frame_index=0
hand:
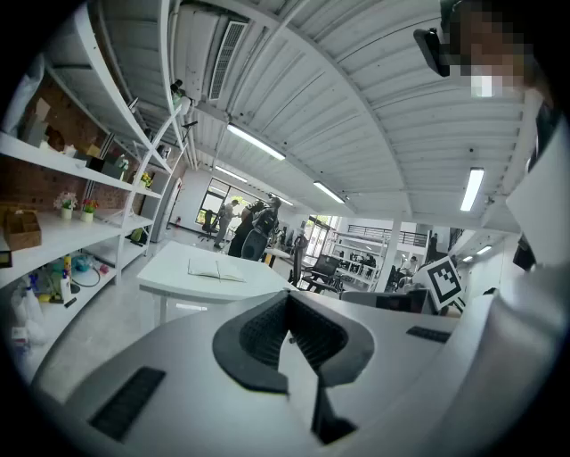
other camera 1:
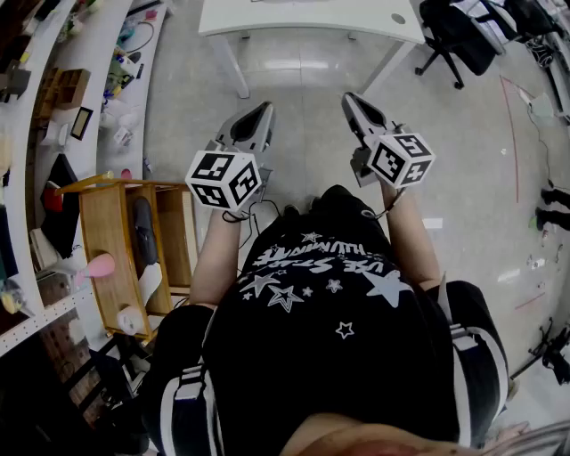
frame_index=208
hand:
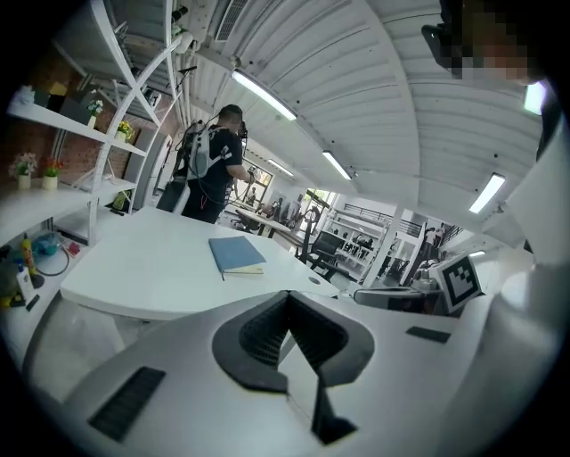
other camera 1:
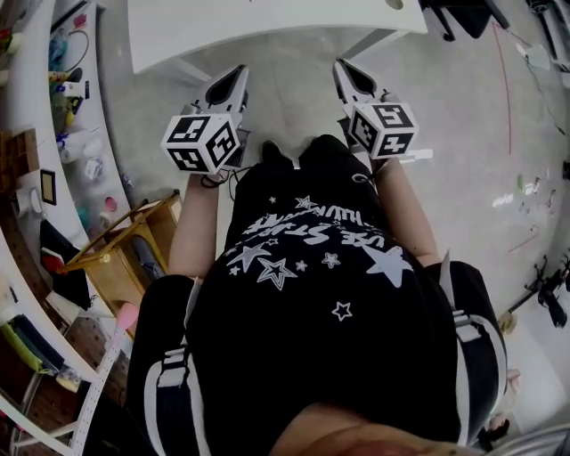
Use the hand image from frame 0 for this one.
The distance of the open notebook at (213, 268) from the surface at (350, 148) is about 2.64 meters.
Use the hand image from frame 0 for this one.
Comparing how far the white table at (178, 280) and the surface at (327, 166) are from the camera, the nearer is the white table at (178, 280).
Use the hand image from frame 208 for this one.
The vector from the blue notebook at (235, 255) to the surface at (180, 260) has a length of 0.17 meters.
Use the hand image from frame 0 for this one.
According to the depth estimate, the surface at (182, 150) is 1.68 meters from the camera.
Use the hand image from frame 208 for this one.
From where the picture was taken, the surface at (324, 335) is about 0.07 meters away.
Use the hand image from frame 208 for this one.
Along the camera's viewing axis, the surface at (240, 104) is 2.35 meters out.
